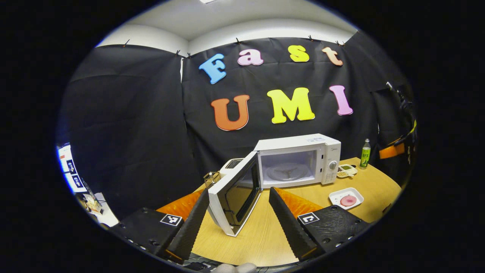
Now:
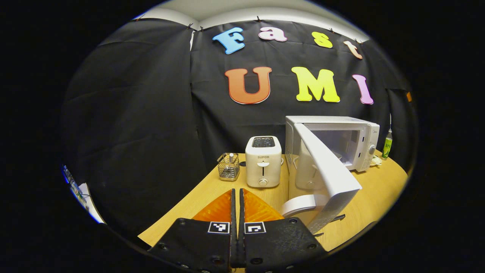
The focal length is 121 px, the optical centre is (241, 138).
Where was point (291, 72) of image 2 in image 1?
[267, 97]
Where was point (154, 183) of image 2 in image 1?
[160, 195]
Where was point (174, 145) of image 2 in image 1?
[175, 165]
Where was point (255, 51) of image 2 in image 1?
[235, 79]
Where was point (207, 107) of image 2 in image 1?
[199, 134]
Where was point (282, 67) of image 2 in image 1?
[259, 93]
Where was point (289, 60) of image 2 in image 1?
[265, 84]
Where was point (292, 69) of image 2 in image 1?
[268, 93]
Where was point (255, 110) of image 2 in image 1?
[237, 135]
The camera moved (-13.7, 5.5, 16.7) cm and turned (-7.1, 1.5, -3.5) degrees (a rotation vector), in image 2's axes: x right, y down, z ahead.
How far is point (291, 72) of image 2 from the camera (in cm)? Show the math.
Same point in image 1: (267, 97)
Lens distortion: too large to triangulate
Depth ≈ 64.9 cm
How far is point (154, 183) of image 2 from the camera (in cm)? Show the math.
Same point in image 1: (160, 195)
Lens distortion: too large to triangulate
Depth ≈ 54.9 cm
